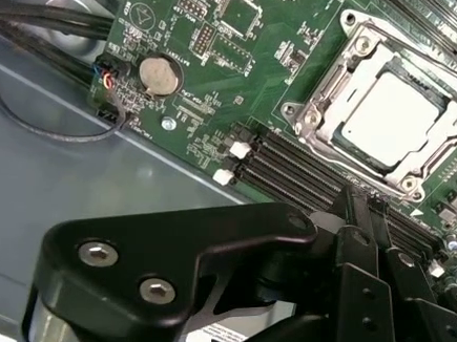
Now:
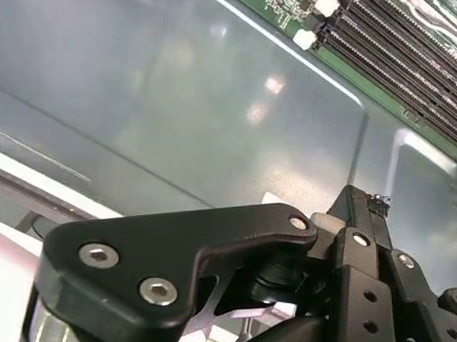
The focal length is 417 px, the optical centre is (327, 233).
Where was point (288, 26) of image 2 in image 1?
[208, 166]
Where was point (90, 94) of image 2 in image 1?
[22, 242]
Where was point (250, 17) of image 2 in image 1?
[174, 161]
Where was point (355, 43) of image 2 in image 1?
[268, 176]
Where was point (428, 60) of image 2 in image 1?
[331, 185]
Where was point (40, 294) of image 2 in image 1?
on the gripper
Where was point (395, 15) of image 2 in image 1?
[299, 153]
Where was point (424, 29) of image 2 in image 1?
[324, 162]
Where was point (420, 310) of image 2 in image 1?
on the gripper
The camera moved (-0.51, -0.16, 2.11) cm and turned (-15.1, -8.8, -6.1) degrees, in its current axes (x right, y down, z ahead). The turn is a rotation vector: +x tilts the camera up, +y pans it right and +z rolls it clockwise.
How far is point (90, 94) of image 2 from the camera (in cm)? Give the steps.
Match in image 1: (22, 242)
Lens distortion: small
With the camera's turn undone = (22, 242) rotated by (15.1, 8.8, 6.1) degrees = (108, 107)
Parallax in x = 108 - 90 = 18 px
Pixels from centre = 108 - 327 = -219 px
Depth = (focal length × move right - pixels from centre × move ahead) / parallax = (417 × (-0.51) - (-219) × 2.11) / 18 = (-212.67 - (-462.09)) / 18 = 249.42 / 18 = 13.9 cm
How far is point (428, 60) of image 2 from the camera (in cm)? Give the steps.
Match in image 1: (331, 185)
Lens distortion: small
With the camera's turn undone = (331, 185) rotated by (15.1, 8.8, 6.1) degrees = (410, 70)
Parallax in x = 410 - 428 = -18 px
Pixels from centre = 410 - 327 = 83 px
Depth = (focal length × move right - pixels from centre × move ahead) / parallax = (417 × (-0.51) - 83 × 2.11) / (-18) = (-212.67 - 175.13) / (-18) = -387.8 / (-18) = 21.5 cm
